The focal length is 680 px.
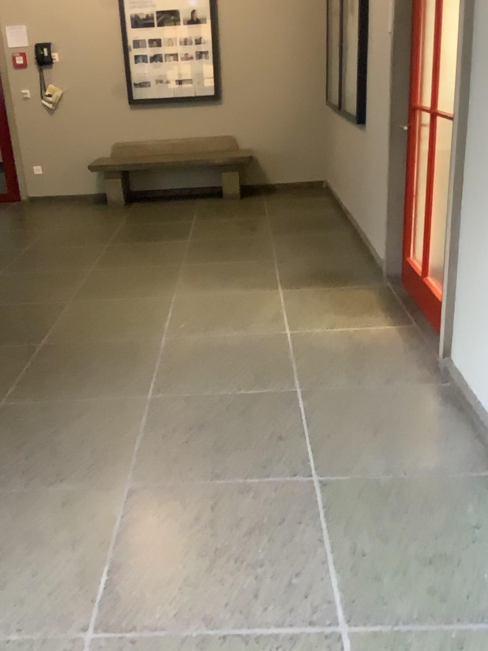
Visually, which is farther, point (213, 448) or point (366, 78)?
point (366, 78)

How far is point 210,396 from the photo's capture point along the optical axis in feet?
10.3

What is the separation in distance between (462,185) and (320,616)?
1761 mm

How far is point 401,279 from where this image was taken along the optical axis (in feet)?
13.1

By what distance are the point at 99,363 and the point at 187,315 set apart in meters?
0.74

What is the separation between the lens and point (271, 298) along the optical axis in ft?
13.9

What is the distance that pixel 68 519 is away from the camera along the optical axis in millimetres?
2357

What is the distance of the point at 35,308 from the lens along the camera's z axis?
427 centimetres

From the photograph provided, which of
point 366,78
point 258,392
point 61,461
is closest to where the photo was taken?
point 61,461

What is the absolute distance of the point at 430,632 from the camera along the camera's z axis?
1860mm

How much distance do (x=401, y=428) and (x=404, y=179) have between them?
5.27ft

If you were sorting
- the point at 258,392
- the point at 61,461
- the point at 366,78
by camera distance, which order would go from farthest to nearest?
1. the point at 366,78
2. the point at 258,392
3. the point at 61,461

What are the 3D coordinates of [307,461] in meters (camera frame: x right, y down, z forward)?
(0.24, 0.51, 2.62)

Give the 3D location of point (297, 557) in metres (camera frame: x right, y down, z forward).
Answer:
(0.16, 0.71, 2.14)

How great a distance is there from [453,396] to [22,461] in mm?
1800

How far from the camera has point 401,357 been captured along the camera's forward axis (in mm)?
3396

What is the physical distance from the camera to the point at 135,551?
7.19 feet

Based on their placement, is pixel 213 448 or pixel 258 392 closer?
pixel 213 448

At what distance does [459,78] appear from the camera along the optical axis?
269 centimetres

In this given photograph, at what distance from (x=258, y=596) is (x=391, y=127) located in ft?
9.55

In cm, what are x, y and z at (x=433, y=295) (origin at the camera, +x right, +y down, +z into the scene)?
(95, -15, 345)

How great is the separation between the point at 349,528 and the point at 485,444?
0.69 meters
